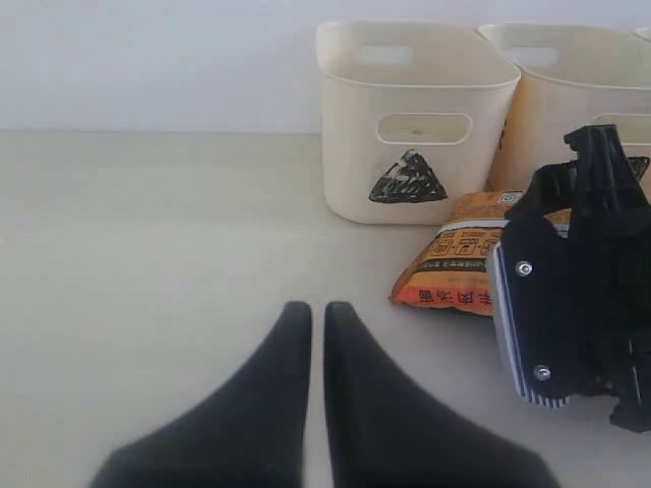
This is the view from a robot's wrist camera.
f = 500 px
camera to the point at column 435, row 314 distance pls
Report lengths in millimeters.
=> 376 mm, roughly.
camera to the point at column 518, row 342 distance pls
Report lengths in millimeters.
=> 228 mm, roughly.
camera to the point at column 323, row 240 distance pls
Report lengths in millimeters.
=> 455 mm, roughly.
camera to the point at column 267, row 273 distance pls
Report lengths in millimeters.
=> 413 mm, roughly.
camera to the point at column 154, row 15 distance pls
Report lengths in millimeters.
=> 573 mm, roughly.
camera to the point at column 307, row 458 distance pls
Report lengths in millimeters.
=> 277 mm, roughly.
